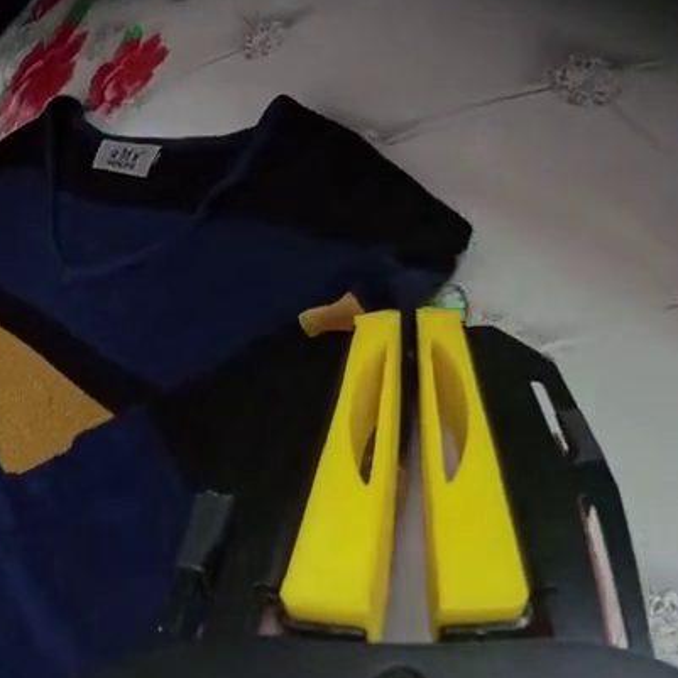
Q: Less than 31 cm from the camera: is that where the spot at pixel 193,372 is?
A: yes
